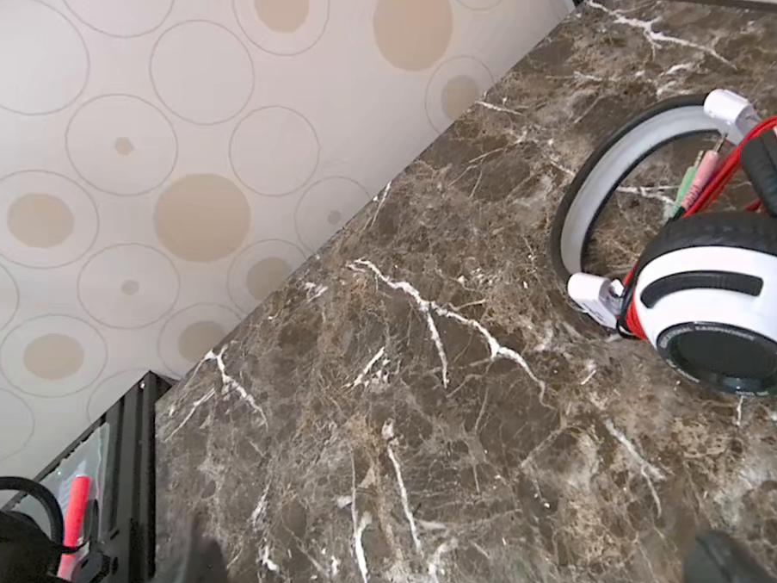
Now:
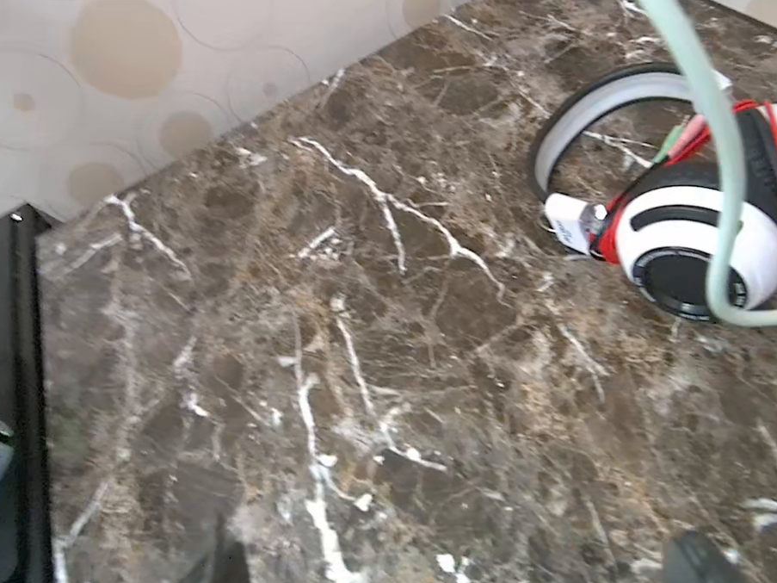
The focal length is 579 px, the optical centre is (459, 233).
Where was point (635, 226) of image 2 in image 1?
[647, 302]
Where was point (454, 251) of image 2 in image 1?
[494, 353]
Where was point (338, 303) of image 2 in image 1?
[388, 430]
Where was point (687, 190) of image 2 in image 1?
[691, 252]
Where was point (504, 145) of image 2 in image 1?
[538, 223]
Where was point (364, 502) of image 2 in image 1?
out of view
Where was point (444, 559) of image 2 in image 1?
out of view
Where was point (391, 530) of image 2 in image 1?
out of view
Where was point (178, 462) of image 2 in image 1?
out of view
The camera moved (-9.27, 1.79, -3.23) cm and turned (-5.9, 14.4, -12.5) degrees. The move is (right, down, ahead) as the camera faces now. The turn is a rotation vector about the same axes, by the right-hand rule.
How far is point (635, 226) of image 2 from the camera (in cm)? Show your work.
In image 1: (647, 302)
Lens distortion: small
Without the rotation = (647, 302) rotated by (5.9, -14.4, 12.5) degrees = (484, 262)
Parallax in x = 484 - 635 = -151 px
Pixels from centre = 484 - 459 = 25 px
Depth = (focal length * move right - pixels from centre * move ahead) / parallax = (579 * (-9.27) - 25 * (-3.23)) / (-151) = (-5367.33 - (-80.75)) / (-151) = -5286.58 / (-151) = 35.0 cm
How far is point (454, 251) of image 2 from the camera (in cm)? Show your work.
In image 1: (494, 353)
Lens distortion: small
Without the rotation = (494, 353) rotated by (5.9, -14.4, 12.5) degrees = (328, 283)
Parallax in x = 328 - 454 = -126 px
Pixels from centre = 328 - 459 = -131 px
Depth = (focal length * move right - pixels from centre * move ahead) / parallax = (579 * (-9.27) - (-131) * (-3.23)) / (-126) = (-5367.33 - 423.13) / (-126) = -5790.46 / (-126) = 46.0 cm
